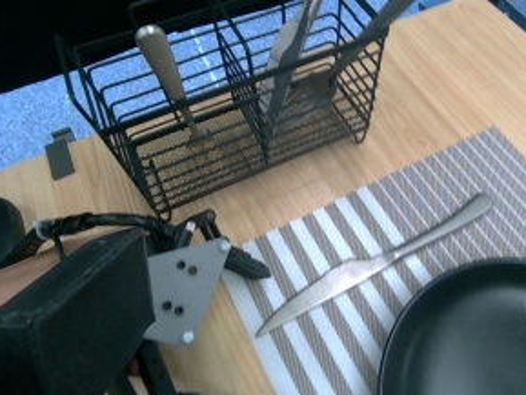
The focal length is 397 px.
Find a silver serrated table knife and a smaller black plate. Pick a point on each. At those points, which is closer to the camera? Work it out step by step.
Silver serrated table knife: at (373, 264), depth ≈ 32.4 cm
Smaller black plate: at (454, 365), depth ≈ 28.1 cm
Depths: 28.1 < 32.4
Closer: smaller black plate
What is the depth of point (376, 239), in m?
0.337
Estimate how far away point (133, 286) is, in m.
0.079
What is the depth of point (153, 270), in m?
0.190
